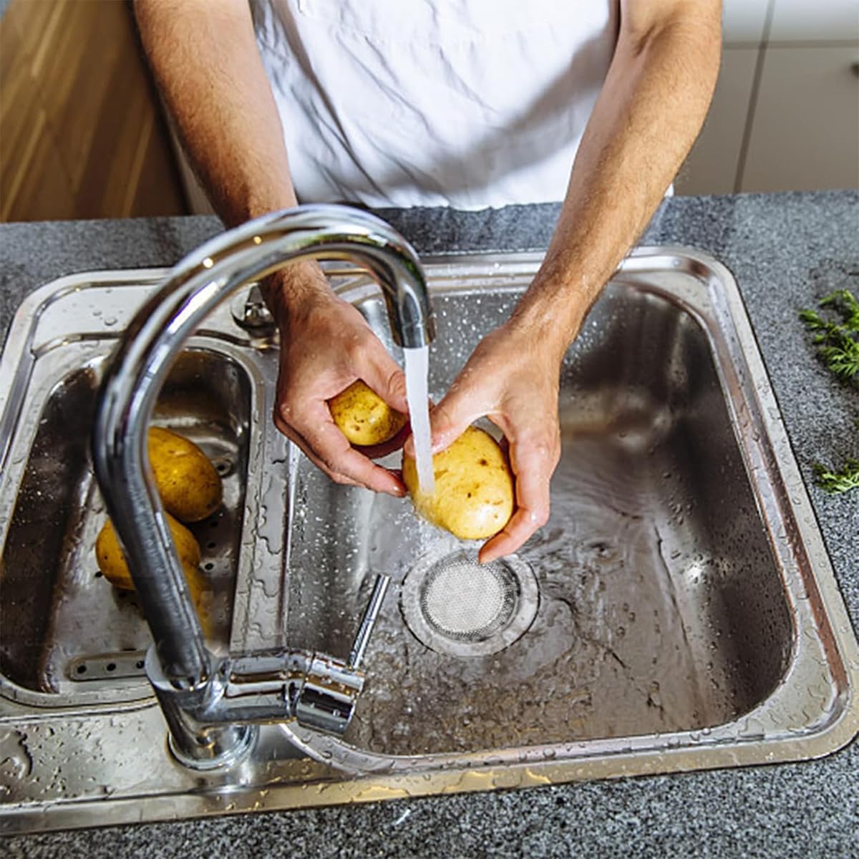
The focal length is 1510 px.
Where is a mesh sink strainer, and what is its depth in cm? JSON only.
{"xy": [469, 604], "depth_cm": 115.3}
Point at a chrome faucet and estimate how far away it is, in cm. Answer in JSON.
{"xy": [139, 515], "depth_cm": 75.5}
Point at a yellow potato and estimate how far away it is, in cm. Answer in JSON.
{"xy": [185, 558], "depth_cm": 109.7}
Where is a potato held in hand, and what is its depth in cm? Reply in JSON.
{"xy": [467, 487], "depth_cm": 99.7}
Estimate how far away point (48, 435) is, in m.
1.148
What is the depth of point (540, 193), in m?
1.357
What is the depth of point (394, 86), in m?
1.259
